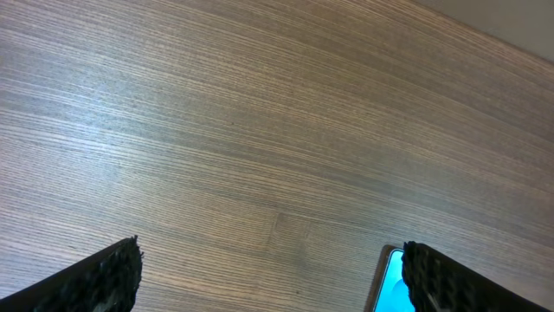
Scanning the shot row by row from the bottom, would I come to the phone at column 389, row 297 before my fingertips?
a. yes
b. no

a. yes

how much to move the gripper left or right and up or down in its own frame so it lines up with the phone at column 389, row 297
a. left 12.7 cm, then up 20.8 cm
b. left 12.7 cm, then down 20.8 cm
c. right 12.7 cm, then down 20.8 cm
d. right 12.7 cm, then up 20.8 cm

c. right 12.7 cm, then down 20.8 cm

